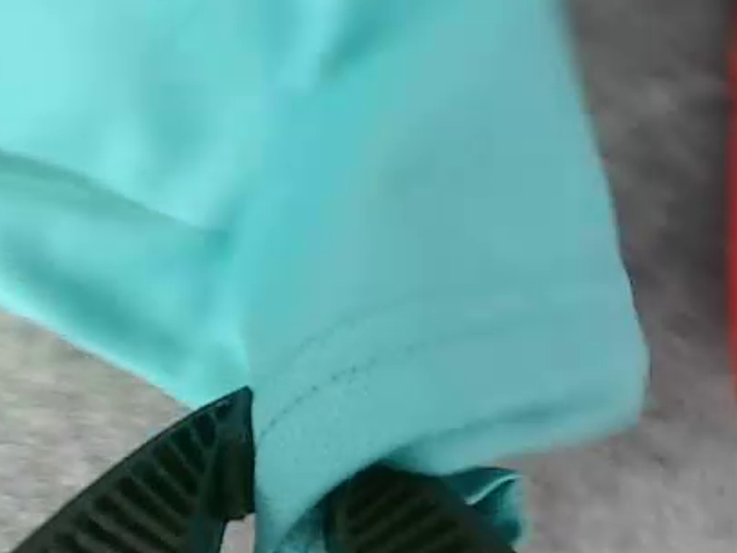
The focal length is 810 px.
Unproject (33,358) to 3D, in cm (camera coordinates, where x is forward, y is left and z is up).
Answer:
(20.8, 8.7, -2.1)

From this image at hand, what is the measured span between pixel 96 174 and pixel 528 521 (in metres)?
0.151

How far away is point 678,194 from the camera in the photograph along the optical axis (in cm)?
18.9

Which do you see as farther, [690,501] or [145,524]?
[690,501]

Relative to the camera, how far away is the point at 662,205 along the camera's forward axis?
19.0cm

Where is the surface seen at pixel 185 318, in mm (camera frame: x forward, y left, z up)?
(186, 42, -10)

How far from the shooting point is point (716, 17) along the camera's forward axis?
171 millimetres

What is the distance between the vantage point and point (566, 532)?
0.236m

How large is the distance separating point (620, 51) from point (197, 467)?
12.4 centimetres

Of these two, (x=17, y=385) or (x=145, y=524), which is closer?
(x=145, y=524)

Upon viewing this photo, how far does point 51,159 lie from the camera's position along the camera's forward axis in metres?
0.173

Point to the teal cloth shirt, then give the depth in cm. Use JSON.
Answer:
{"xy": [194, 87], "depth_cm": 16.6}

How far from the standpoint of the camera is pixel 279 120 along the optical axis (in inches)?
6.47

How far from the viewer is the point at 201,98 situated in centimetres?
16.7

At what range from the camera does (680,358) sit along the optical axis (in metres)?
0.210

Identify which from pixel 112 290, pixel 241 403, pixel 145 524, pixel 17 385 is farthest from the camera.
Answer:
pixel 17 385

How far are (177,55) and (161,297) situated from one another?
54 millimetres

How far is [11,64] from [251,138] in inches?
2.00
